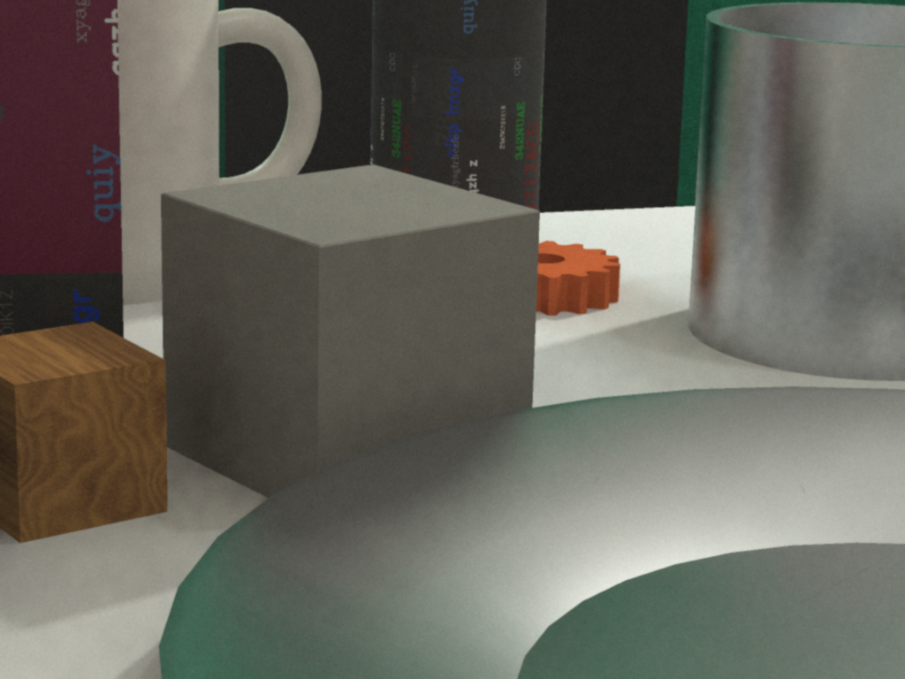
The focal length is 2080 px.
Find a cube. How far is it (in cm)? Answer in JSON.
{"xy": [339, 316], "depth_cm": 41.3}
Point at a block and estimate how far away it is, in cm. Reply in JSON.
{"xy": [79, 431], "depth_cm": 40.9}
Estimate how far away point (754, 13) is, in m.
0.575
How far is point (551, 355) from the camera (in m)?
0.541
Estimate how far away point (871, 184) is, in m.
0.513
